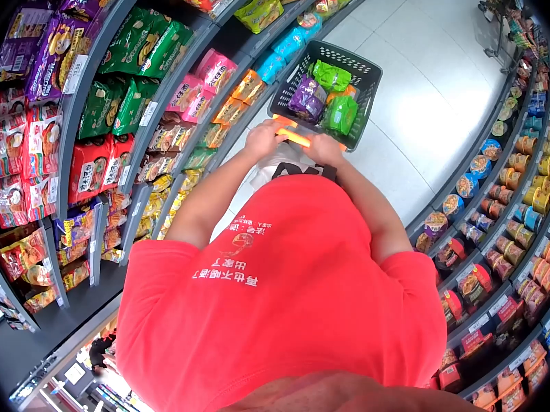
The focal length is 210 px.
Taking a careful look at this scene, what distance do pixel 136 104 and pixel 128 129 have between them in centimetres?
10.4

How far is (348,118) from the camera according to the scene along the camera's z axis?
94.0 cm

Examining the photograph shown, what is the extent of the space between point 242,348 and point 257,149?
435mm

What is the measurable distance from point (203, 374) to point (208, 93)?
983 mm

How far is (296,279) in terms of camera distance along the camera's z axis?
23.4 cm

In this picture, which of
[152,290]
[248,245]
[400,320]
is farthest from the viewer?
[248,245]

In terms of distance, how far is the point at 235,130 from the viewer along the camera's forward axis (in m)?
1.319

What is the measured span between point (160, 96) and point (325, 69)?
757mm

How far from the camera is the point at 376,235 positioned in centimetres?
40.3

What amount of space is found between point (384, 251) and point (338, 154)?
0.292 m

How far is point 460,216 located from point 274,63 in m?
1.458

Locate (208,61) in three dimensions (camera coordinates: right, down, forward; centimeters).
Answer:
(-27.7, -61.2, 70.7)

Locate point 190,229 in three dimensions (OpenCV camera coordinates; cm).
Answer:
(-14.4, 4.1, 34.0)

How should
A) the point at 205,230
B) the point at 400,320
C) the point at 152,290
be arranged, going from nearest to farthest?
the point at 400,320
the point at 152,290
the point at 205,230

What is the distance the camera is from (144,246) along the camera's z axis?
27.0cm

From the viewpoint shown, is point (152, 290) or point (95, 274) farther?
point (95, 274)

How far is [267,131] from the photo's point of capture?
0.518 metres

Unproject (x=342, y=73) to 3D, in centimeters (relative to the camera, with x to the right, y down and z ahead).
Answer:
(34.5, -65.9, 86.7)

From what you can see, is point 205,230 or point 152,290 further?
point 205,230

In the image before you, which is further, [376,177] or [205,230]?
[376,177]

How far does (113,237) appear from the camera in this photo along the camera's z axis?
3.371 feet

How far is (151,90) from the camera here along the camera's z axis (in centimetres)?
55.4

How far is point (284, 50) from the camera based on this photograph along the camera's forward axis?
94.8 centimetres
